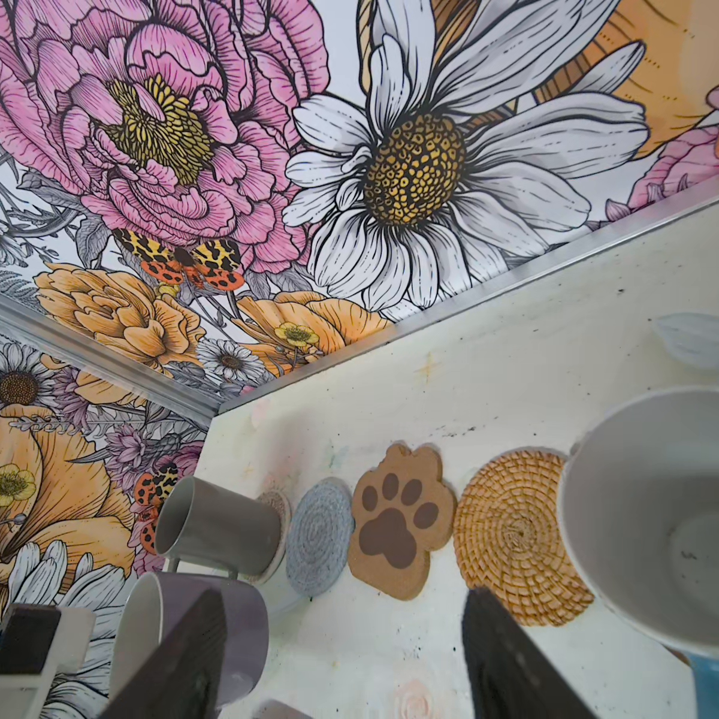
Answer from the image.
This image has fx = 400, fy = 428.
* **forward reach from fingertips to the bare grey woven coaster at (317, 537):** 0.25m
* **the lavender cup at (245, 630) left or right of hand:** left
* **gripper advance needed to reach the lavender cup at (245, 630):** 0.12m
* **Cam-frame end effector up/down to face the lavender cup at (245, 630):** down
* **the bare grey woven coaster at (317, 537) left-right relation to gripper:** left
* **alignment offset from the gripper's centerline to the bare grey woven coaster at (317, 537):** left: 0.02m, down: 0.24m
